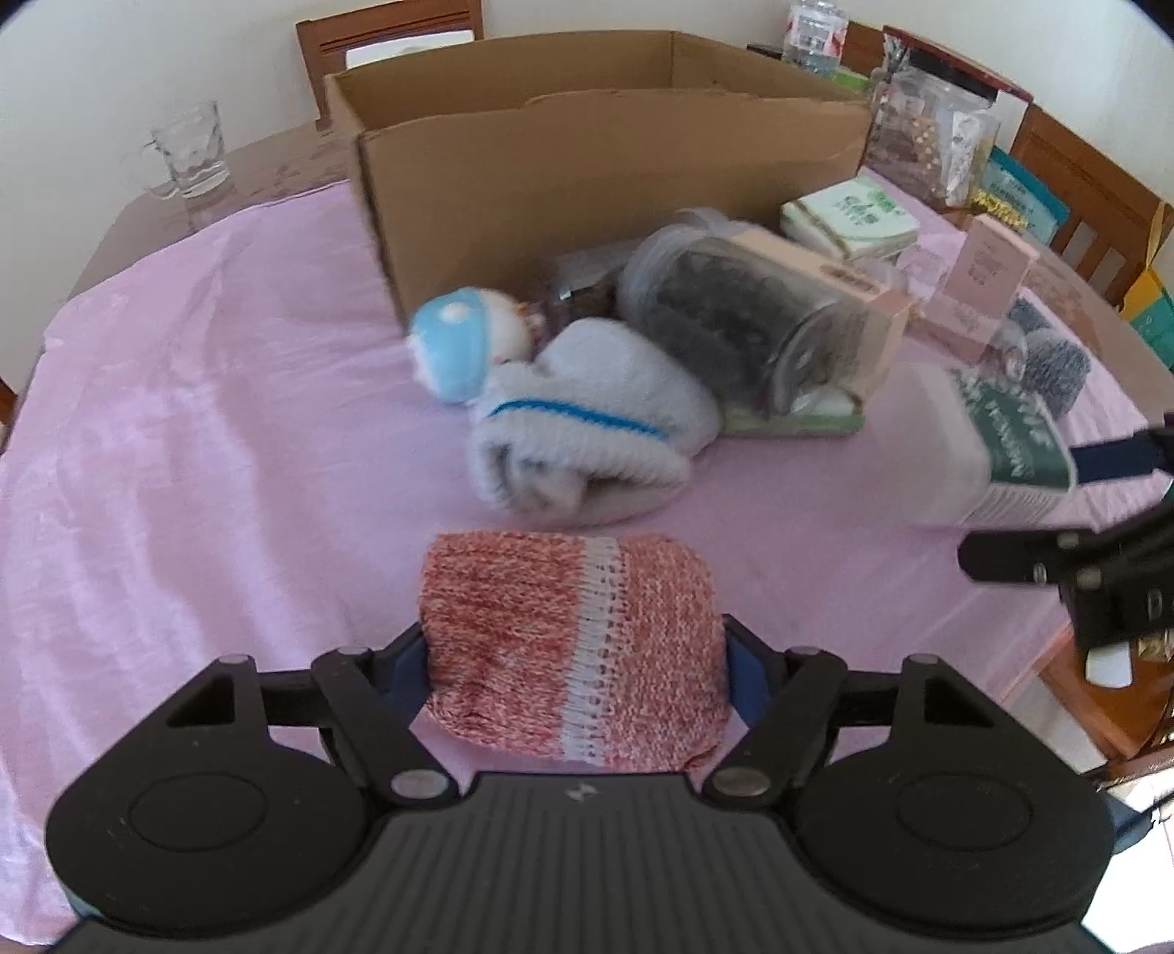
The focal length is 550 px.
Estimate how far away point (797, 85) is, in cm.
27.0
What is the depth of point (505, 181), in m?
0.196
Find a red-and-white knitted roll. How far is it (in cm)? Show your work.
Position in the image: (573, 646)
Edge pixels: (428, 646), (725, 656)
Size in the image = sqrt((725 - 428)**2 + (656 - 646)**2) = 297 px
True size ~ 7.2 cm
Distance from the camera = focal length * true size / size in the image = 550 * 7.2 / 297 = 13.3 cm
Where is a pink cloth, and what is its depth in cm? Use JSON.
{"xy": [183, 439], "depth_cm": 21.0}
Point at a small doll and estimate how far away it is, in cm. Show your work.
Position in the image: (469, 344)
Edge pixels: (416, 378), (517, 301)
Size in the image = sqrt((517 - 416)**2 + (378 - 301)**2) = 127 px
True size ~ 4.9 cm
Distance from the camera = focal length * true size / size in the image = 550 * 4.9 / 127 = 21.2 cm
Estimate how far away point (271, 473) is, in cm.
20.0
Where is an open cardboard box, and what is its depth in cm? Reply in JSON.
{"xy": [587, 161], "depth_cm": 20.1}
